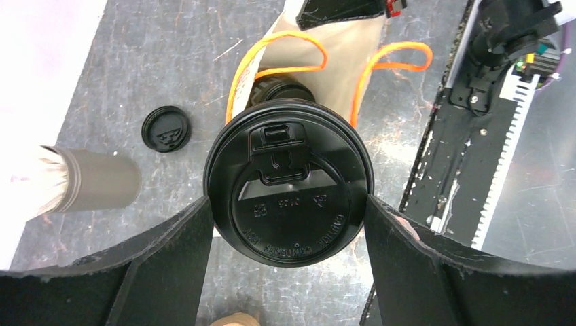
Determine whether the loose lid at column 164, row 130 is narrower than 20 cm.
Yes

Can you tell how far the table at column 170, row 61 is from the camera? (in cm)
59.0 cm

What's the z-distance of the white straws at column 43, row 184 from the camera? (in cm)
39.2 cm

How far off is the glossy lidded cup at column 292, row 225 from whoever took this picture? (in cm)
14.7 cm

